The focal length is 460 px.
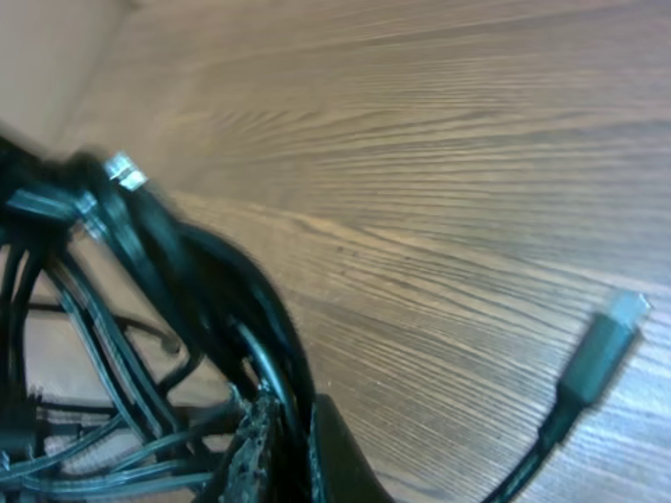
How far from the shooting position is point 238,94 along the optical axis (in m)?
0.585

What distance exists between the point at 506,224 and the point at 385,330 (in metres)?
0.119

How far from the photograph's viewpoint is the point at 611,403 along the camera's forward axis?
266 mm

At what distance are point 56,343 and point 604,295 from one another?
62.6 cm

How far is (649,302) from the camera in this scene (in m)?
0.275

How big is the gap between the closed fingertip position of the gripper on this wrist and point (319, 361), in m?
0.283

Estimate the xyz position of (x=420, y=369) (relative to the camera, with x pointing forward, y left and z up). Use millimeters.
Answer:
(328, -60, -84)

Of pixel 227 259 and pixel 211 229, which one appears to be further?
pixel 211 229

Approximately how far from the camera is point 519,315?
12.15 inches

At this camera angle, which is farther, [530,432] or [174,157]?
[174,157]

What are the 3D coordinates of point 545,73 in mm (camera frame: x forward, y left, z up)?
(368, -166, 141)

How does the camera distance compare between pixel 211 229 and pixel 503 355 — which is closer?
pixel 503 355

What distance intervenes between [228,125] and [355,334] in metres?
0.342

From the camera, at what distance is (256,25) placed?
0.629m

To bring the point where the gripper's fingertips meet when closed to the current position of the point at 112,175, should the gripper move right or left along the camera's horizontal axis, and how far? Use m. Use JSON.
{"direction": "left", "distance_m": 0.046}

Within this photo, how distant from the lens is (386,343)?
0.348m

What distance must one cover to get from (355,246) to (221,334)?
0.296 m

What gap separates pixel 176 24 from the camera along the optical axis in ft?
2.539

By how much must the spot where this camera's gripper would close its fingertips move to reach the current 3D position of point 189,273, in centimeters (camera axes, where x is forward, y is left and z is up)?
(0.8, 2.7, 2.9)

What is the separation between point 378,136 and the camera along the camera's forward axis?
43.1 centimetres

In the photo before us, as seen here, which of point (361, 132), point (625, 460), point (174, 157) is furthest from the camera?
point (174, 157)

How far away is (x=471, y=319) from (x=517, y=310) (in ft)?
0.100

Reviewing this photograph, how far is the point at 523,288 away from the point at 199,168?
0.414 metres

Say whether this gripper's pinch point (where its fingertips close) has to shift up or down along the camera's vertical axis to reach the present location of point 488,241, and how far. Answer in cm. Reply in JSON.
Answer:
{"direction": "up", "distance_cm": 4.2}

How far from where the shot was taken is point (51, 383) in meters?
0.557

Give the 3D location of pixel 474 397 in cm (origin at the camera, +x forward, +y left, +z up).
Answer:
(30.3, -9.0, -9.6)

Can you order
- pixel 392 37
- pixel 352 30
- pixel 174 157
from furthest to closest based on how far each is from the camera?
1. pixel 174 157
2. pixel 352 30
3. pixel 392 37
